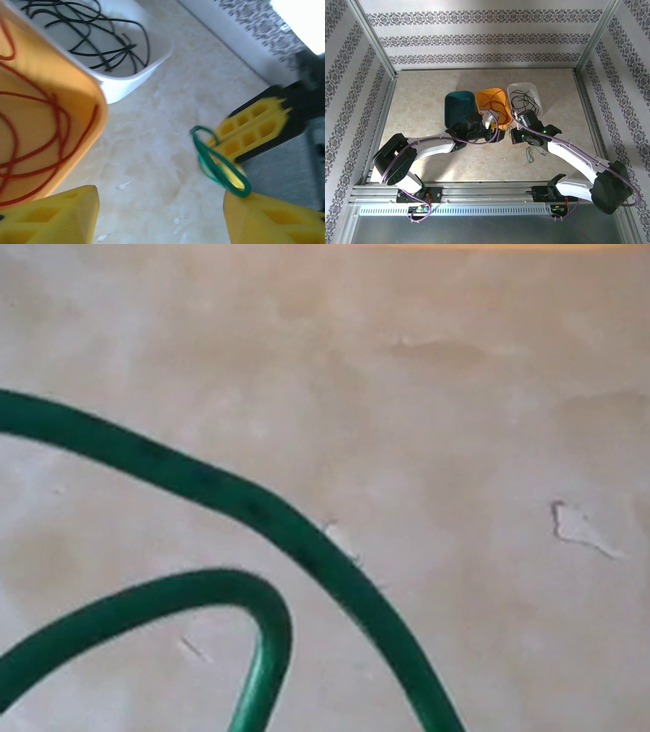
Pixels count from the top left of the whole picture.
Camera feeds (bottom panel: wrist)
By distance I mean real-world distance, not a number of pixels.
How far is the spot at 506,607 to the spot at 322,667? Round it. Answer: ~0.04 m
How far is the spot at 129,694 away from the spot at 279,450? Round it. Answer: ~0.07 m
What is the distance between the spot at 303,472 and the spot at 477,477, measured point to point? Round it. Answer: ~0.04 m
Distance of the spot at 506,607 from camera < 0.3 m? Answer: yes
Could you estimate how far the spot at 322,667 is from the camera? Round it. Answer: ~0.21 m
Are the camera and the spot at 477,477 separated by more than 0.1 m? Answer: yes
